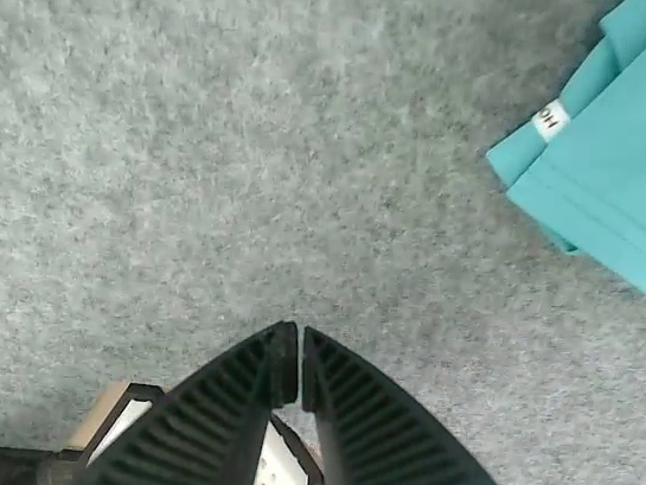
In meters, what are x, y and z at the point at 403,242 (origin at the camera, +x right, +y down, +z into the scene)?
(0.032, 0.000, 0.210)

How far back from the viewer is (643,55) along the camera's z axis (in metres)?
0.16

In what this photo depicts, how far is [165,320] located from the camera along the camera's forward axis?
23.4 centimetres

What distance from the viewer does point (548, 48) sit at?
17.5 cm

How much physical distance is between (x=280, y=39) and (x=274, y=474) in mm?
193

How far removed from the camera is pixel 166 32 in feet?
0.59

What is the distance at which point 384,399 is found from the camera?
0.340 ft

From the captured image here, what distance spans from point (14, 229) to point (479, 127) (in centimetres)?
18.4

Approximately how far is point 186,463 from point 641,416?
235mm

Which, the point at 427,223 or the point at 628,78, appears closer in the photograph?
the point at 628,78

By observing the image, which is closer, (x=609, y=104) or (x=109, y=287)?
(x=609, y=104)

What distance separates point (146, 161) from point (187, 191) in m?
0.02

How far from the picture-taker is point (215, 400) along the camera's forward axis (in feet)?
0.34

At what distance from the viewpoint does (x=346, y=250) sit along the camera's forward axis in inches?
8.39

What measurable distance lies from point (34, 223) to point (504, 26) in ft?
0.62

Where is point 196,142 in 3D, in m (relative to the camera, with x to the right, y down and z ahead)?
(-0.046, -0.036, 0.197)

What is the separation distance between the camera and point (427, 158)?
0.19m

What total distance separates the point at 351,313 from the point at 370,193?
0.06m

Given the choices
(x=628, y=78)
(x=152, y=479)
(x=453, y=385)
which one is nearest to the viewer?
(x=152, y=479)

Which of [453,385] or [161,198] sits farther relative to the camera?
[453,385]

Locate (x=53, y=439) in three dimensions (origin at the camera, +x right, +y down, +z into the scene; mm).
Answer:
(-135, 99, 272)

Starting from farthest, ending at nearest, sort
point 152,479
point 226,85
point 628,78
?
point 226,85 → point 628,78 → point 152,479

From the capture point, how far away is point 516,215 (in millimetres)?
202
